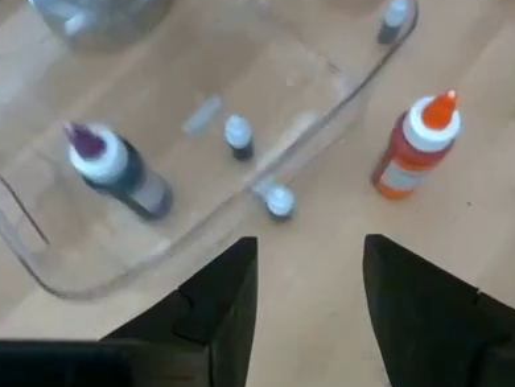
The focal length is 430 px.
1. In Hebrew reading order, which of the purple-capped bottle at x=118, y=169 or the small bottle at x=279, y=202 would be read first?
The small bottle
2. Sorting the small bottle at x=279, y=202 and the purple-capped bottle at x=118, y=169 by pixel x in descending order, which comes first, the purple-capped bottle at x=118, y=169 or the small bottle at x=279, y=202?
The small bottle
